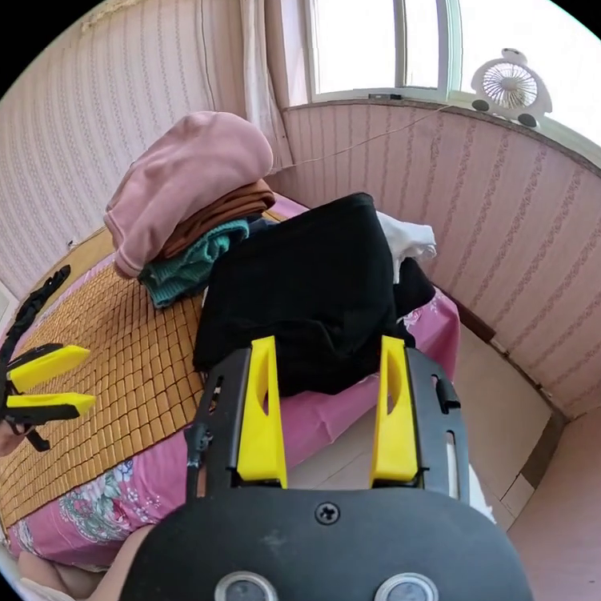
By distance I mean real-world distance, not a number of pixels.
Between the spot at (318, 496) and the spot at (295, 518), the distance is 0.3in.
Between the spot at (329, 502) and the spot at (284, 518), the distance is 0.5in.
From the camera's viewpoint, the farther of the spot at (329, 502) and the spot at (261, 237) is the spot at (261, 237).
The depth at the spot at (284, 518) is 1.4in.
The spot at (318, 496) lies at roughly 1.6in from the camera.
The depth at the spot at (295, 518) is 1.4in.
